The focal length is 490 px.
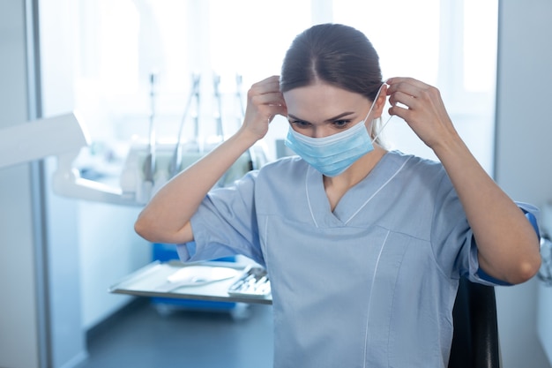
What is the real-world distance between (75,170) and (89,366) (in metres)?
1.17

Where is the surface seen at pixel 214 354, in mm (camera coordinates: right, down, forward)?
(-296, 821, 2348)

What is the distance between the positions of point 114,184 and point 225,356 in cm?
103

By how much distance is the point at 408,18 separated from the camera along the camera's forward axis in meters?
2.00

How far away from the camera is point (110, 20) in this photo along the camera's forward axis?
255cm

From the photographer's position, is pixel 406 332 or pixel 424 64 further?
pixel 424 64

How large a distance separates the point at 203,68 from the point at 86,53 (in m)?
0.70

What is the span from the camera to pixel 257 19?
222 cm

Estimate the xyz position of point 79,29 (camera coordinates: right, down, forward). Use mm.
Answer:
(-1033, -812, 2561)

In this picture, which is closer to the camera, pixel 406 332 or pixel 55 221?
pixel 406 332

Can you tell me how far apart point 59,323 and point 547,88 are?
214cm

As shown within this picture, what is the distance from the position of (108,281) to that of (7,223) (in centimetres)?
66

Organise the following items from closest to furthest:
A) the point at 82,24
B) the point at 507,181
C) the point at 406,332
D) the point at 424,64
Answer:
the point at 406,332 → the point at 507,181 → the point at 424,64 → the point at 82,24

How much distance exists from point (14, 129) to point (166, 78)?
4.19ft

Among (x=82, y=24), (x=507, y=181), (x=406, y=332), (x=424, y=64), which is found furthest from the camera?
(x=82, y=24)

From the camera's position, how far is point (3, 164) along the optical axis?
51.1 inches

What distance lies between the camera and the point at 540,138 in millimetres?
1670

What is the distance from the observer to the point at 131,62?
256cm

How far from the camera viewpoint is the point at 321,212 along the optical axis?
3.36 ft

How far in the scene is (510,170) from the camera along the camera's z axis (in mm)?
1692

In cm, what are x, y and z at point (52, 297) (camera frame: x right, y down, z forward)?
(-96, 49, 208)

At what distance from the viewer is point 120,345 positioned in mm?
2451
